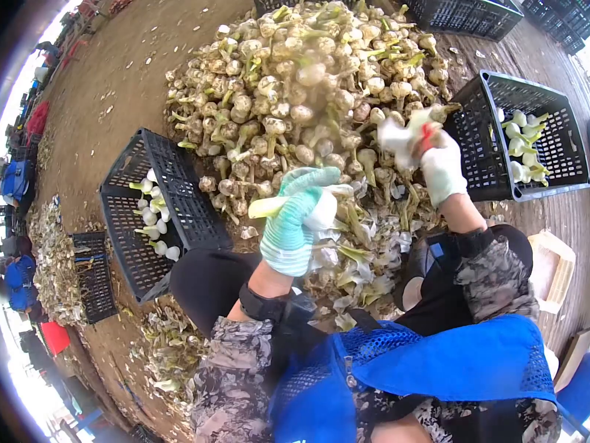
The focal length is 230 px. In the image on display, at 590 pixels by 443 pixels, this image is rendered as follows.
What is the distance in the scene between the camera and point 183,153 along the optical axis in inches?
27.41

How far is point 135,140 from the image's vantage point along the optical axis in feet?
1.685

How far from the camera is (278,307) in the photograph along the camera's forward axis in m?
0.262

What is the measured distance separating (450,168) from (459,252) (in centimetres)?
12.0

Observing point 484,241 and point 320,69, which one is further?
point 320,69

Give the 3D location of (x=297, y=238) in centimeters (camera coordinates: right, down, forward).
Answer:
(0.3, 1.8, 24.1)

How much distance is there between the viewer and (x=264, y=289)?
0.261 m

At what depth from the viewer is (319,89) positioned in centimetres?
50.7

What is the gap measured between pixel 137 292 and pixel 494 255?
0.794 meters

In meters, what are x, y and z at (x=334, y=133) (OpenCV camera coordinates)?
(0.097, -0.228, 0.550)

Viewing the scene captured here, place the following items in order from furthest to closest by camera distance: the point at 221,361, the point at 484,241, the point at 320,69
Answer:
the point at 320,69 > the point at 221,361 > the point at 484,241

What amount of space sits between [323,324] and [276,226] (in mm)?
514

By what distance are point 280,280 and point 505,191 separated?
457 millimetres

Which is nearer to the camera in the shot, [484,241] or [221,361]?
[484,241]

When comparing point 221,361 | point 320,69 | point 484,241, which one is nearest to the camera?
point 484,241

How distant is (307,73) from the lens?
1.505 ft

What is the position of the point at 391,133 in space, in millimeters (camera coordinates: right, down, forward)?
(145, -138, 310)

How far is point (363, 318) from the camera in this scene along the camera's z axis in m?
0.399

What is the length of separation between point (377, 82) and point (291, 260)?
0.530 m

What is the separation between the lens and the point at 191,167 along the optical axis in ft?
2.298

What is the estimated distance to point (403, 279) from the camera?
24.01 inches

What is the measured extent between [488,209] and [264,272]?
643 mm
